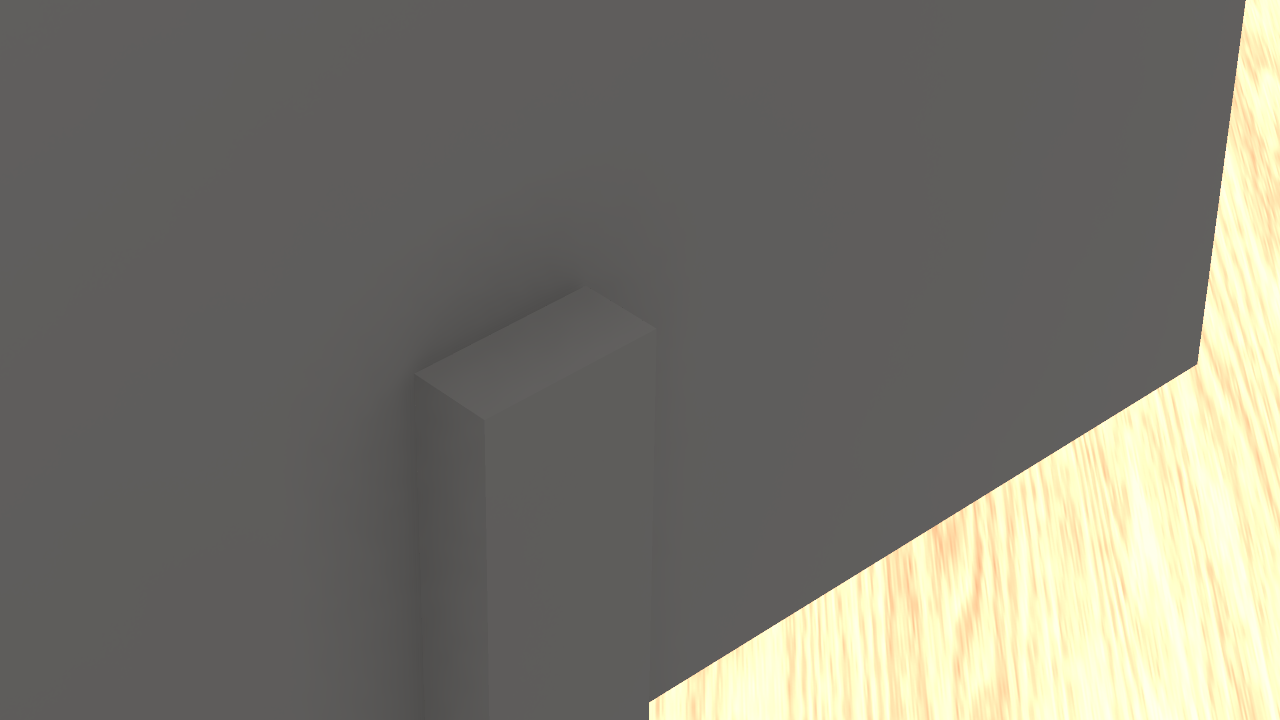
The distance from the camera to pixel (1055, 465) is 1.24m.
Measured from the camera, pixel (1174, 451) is 1.25m away.
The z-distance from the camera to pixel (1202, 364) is 1.29m.
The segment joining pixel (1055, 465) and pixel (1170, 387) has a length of 0.07m.
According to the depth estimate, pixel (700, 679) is 1.14m from the camera.
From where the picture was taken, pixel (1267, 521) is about 1.21m away.
